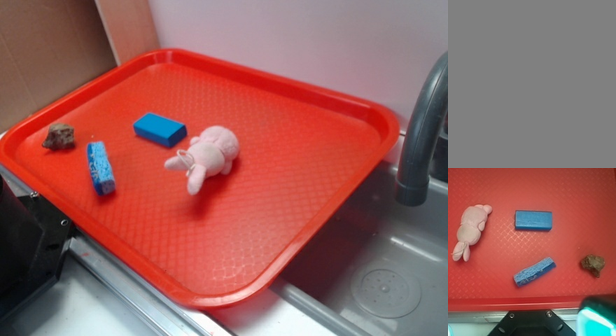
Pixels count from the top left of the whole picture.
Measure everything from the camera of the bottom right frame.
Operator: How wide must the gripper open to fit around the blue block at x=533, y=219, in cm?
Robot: Looks like 3.3 cm.
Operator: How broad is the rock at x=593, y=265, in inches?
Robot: The rock at x=593, y=265: about 1.3 in.
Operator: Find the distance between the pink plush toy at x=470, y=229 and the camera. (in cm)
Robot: 28.0 cm or so.
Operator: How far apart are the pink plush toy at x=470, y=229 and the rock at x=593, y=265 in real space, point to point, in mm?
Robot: 209 mm
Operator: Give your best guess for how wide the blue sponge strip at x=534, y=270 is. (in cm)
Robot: Somewhere near 2.3 cm.
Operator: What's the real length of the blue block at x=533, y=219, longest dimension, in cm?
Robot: Approximately 6.4 cm.
